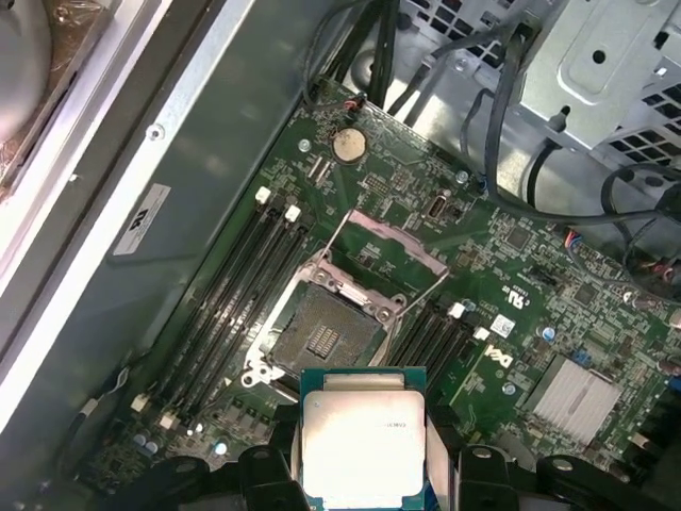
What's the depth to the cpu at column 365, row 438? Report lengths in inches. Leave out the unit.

5.6

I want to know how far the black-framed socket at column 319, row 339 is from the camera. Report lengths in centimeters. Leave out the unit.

27.0

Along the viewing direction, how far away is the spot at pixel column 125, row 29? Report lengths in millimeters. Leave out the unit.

283

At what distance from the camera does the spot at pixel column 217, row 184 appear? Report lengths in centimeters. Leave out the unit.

21.6

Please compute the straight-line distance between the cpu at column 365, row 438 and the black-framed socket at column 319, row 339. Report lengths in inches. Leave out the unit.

5.2

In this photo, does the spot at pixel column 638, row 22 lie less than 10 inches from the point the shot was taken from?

yes

